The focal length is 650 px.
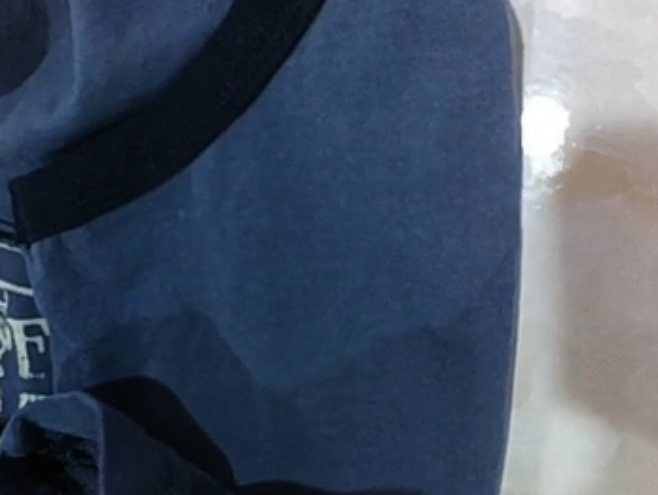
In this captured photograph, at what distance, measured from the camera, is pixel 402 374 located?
0.13 m

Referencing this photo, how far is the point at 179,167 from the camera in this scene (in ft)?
0.47

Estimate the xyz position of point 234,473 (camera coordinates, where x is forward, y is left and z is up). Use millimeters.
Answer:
(150, 23, -55)

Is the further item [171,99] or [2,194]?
[2,194]

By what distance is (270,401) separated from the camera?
0.14 metres

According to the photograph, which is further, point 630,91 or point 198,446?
point 198,446

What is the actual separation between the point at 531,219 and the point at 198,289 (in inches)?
2.98

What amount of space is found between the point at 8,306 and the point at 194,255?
0.07 m

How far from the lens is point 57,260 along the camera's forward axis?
0.497ft

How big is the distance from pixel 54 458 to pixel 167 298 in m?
0.06

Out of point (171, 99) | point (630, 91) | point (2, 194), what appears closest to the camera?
point (630, 91)

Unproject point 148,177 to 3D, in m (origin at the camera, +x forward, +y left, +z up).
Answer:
(0.144, 0.041, 0.016)

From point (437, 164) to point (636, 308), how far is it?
1.90 inches

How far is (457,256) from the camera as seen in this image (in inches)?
4.89

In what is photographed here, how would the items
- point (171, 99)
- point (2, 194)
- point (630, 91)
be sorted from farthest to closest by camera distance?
point (2, 194), point (171, 99), point (630, 91)

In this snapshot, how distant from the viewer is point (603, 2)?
0.11 meters

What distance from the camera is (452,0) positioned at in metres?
0.12

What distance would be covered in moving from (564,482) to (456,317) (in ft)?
0.14

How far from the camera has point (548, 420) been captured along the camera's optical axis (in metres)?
0.13

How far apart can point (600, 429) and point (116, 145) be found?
0.12 metres

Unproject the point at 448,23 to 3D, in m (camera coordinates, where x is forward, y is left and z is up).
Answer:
(0.118, -0.023, 0.043)

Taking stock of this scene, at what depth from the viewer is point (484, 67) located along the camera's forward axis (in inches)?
4.63

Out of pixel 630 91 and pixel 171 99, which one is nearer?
pixel 630 91
